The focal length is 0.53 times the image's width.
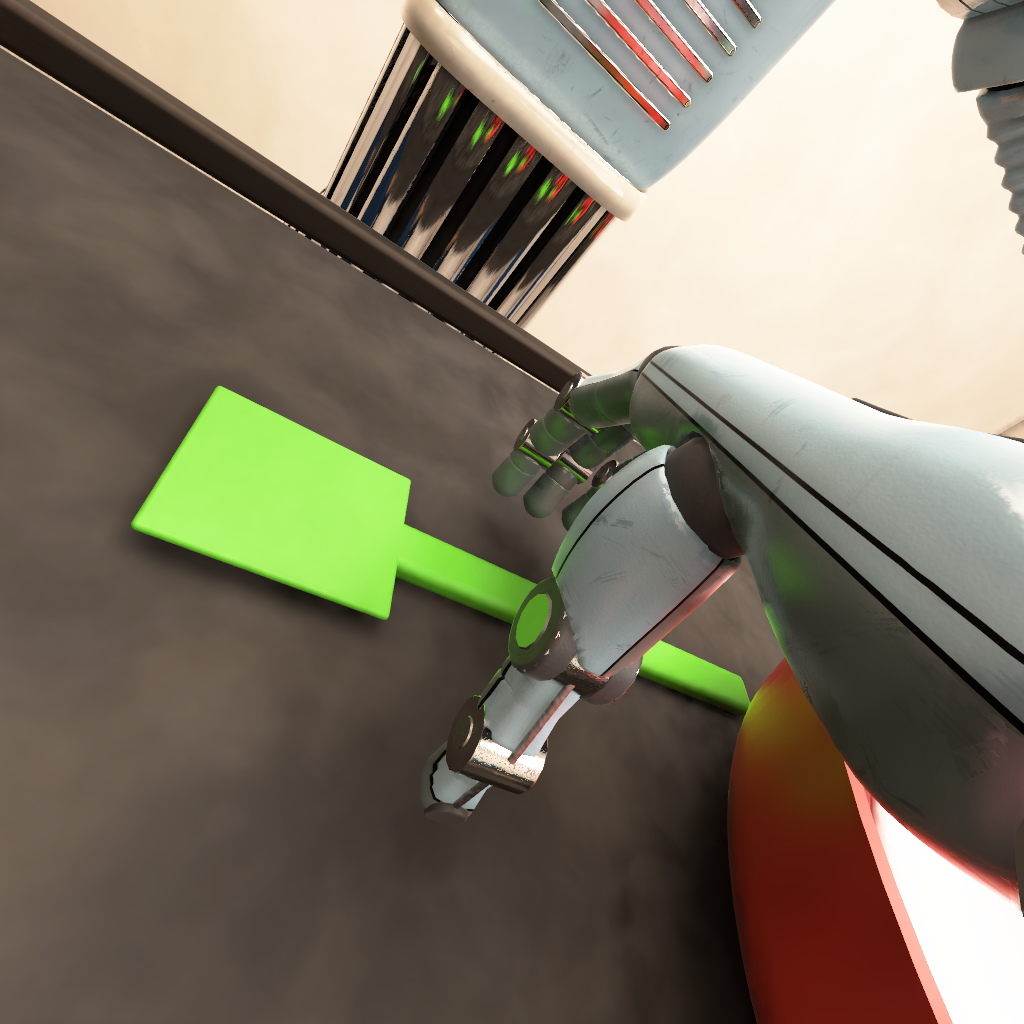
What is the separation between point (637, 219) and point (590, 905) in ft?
5.177

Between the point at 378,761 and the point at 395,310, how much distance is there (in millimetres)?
250

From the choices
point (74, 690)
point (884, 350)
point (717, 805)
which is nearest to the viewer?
point (74, 690)

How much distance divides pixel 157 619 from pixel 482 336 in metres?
0.275

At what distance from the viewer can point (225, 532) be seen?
0.166 meters

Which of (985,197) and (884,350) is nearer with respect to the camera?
(985,197)

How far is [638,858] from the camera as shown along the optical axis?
0.669 feet

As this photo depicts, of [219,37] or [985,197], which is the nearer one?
[219,37]

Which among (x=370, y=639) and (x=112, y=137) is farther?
(x=112, y=137)

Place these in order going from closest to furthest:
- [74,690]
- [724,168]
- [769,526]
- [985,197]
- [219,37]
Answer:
[769,526] → [74,690] → [219,37] → [724,168] → [985,197]

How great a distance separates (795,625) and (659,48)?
43.3cm

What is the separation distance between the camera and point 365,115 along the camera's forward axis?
0.414m

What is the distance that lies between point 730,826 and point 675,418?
152mm

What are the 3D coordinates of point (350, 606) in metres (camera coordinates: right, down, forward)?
(-0.052, 0.030, 0.180)

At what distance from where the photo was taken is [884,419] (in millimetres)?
79

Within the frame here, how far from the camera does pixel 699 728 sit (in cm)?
27.2

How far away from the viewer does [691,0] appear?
0.342m

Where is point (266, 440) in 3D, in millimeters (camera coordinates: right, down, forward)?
(-86, -25, 196)

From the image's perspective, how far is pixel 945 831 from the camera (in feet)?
0.181

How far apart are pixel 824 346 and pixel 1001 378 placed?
0.696m

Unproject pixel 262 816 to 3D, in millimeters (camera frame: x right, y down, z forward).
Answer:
(-62, 76, 139)

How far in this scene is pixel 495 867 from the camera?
0.169m

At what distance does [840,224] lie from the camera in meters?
1.494
